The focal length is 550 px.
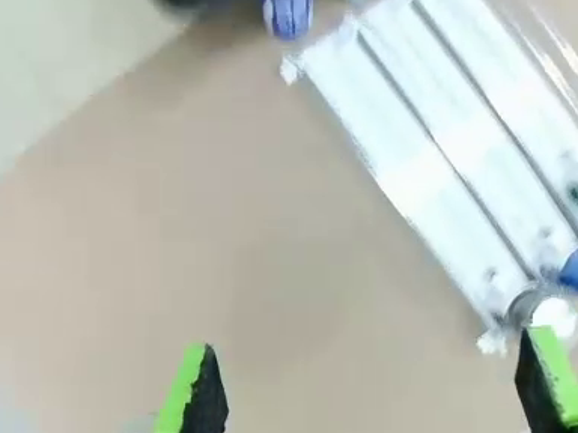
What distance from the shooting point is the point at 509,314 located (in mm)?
473

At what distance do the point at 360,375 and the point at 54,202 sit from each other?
38.4cm

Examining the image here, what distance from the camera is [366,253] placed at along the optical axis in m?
0.559

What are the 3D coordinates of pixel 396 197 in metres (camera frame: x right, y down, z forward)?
(0.110, -0.019, 0.551)

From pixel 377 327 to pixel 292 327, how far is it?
0.088 metres

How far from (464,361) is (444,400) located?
49 millimetres

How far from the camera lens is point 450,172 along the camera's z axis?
549mm

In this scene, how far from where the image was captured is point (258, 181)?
22.21 inches

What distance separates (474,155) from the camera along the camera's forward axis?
548 millimetres

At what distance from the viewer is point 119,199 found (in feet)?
1.872

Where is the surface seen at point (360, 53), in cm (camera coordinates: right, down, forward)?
(7.4, -17.2, 55.3)

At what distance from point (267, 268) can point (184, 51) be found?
24.9 cm

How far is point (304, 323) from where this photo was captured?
0.562 m

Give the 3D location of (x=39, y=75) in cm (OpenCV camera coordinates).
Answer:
(-75.7, -41.6, 149.4)

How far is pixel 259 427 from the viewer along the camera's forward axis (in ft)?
1.851

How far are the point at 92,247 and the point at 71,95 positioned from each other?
108.4 centimetres

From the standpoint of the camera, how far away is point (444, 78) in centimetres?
55.1

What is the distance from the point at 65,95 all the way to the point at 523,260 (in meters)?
1.372
